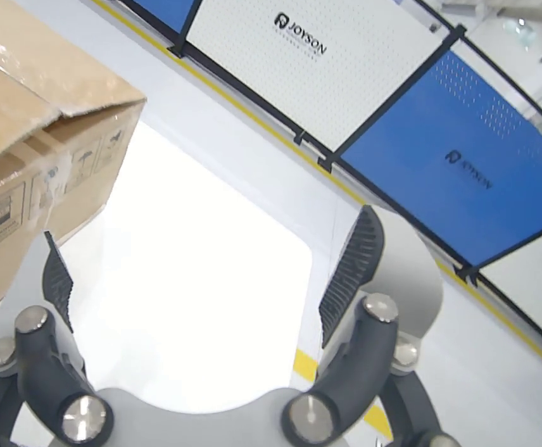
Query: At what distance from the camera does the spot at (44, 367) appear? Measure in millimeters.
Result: 62mm
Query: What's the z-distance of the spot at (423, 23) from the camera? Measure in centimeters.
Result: 183.4cm
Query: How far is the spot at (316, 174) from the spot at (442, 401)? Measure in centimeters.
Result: 137.3cm
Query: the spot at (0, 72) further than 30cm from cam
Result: no
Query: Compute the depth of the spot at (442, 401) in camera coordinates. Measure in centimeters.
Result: 158.3cm
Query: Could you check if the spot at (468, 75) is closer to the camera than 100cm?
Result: no
